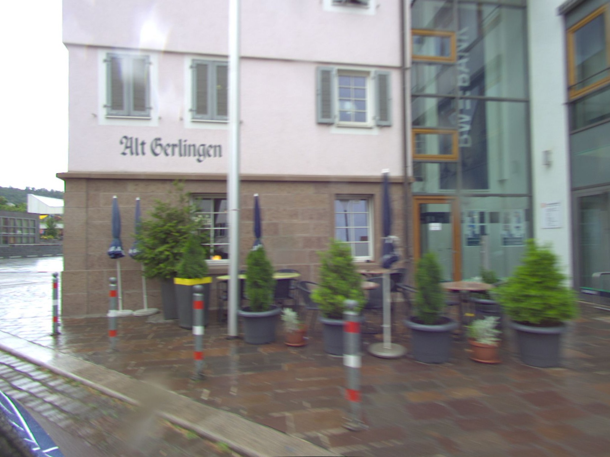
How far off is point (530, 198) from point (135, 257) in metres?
8.66

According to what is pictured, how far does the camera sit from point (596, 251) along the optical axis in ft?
25.0

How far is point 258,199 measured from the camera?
6621 millimetres

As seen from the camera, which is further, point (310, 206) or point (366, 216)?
point (366, 216)

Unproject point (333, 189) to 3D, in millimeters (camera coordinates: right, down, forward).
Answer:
(613, -789, 7999)

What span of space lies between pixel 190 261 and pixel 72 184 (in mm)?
3281

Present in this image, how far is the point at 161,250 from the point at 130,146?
2.44 meters

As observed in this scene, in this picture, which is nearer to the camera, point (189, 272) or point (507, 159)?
point (189, 272)

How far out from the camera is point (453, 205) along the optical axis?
32.9 ft

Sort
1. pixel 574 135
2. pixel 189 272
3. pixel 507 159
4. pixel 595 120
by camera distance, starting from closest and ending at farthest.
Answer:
pixel 189 272 → pixel 595 120 → pixel 574 135 → pixel 507 159

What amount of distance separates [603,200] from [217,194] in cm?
788

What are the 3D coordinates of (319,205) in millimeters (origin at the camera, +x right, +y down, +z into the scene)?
(311, -469, 7943)

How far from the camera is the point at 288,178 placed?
783 cm

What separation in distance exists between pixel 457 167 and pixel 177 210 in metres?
6.13

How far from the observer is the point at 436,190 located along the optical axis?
9.95m

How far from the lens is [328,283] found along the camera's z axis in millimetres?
7895

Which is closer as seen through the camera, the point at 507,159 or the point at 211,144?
the point at 211,144

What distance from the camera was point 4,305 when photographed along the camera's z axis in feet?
29.3

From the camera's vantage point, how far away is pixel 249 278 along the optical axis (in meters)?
7.51

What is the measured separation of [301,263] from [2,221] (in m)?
48.6

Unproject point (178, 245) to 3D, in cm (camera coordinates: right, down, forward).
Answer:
(-208, 27, 639)

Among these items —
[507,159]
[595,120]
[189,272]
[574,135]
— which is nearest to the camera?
[189,272]

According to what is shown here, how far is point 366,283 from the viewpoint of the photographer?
8.00m
